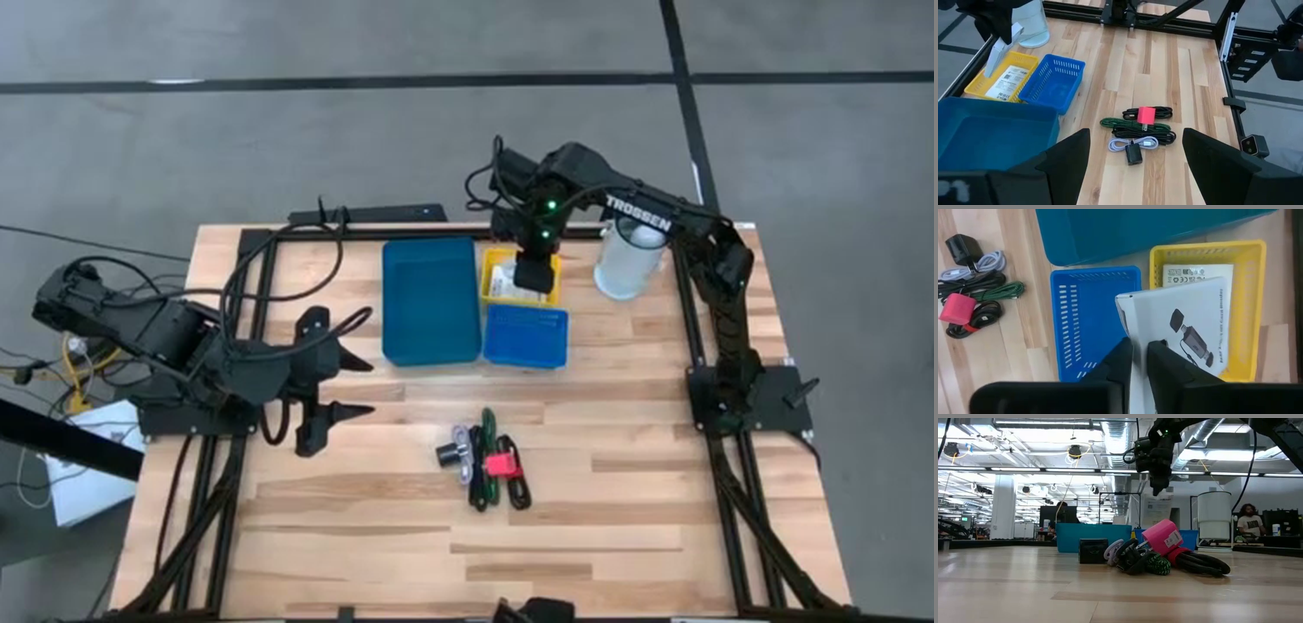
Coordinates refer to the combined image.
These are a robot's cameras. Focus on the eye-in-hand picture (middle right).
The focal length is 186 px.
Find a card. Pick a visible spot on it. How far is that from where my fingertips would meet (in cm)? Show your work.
Where the fingertips would meet: pixel (1139, 344), depth: about 10.9 cm
Card: pixel (1197, 273), depth: about 23.2 cm
Forward = object depth - fingertip depth = 23.2 - 10.9 = 12.3 cm
Right of the fingertips: about 8.5 cm
Down from the fingertips: about -6.8 cm
Straight-line distance = sqrt(forward^2 + right^2 + down^2) = sqrt(12.3^2 + 8.5^2 + (-6.8)^2) = 16.4 cm
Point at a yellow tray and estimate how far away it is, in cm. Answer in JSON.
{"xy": [1254, 306], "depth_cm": 19.5}
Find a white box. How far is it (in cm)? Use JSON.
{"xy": [1183, 325], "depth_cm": 13.2}
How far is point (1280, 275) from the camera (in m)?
0.231
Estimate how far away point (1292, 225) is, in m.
0.221
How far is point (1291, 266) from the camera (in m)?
0.227
